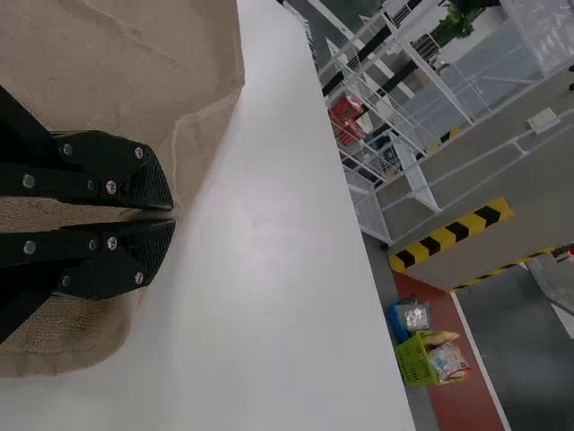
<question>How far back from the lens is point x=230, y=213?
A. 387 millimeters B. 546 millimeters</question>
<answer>A</answer>
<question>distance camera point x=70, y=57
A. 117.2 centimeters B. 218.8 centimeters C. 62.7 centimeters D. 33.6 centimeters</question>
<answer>D</answer>
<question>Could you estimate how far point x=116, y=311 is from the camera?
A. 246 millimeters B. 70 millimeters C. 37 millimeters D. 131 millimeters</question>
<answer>A</answer>
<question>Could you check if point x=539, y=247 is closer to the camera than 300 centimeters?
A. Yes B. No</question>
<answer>A</answer>
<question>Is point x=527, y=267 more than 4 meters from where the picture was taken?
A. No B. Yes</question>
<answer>B</answer>
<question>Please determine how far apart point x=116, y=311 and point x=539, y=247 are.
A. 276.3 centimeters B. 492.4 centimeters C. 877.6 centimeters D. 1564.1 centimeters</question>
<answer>A</answer>
